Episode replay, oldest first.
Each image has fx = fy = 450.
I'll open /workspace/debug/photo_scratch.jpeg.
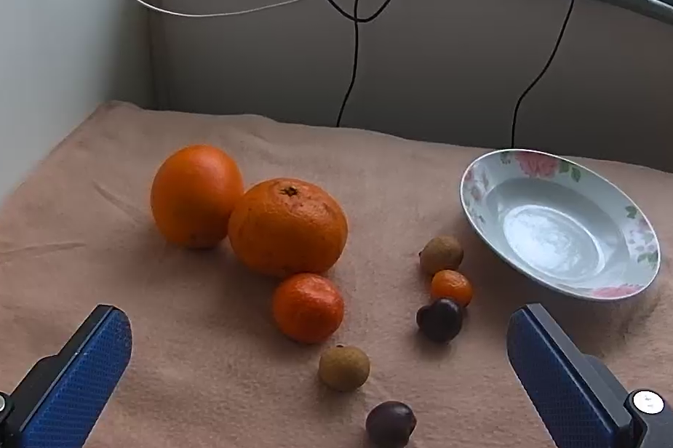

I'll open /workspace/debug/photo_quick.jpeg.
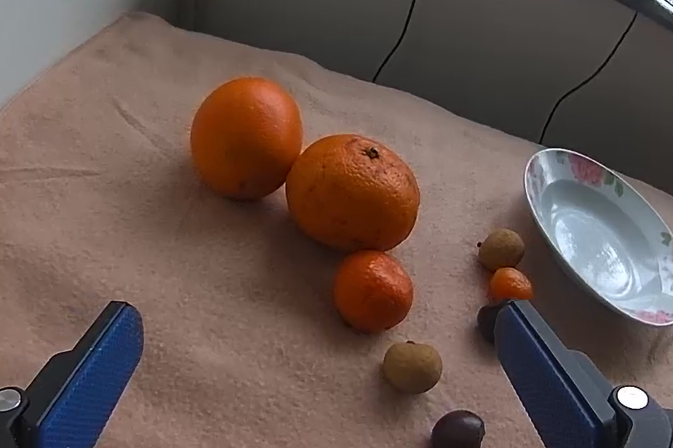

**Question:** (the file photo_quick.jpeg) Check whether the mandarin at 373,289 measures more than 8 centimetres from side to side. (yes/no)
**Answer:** no

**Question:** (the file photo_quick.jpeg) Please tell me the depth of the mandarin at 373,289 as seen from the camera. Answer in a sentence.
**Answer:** Its depth is about 20.0 centimetres.

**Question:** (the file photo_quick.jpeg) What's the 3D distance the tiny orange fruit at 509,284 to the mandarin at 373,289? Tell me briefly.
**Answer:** approx 9.5 centimetres

